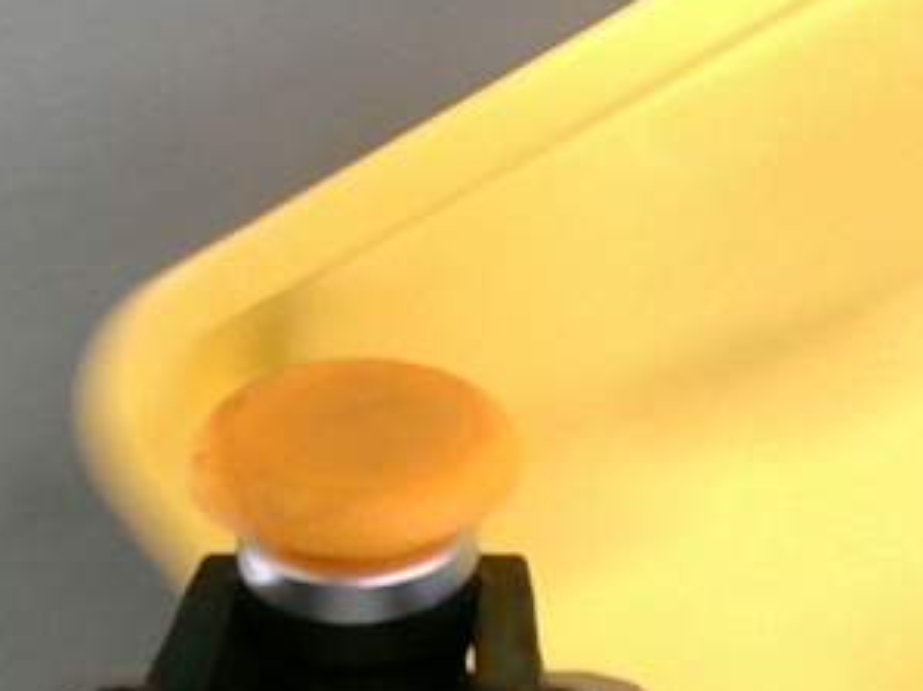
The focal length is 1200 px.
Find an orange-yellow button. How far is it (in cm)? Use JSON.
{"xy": [341, 464], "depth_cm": 13.2}
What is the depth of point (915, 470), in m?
0.268
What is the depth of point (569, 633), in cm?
28.4
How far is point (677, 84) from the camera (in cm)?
23.8
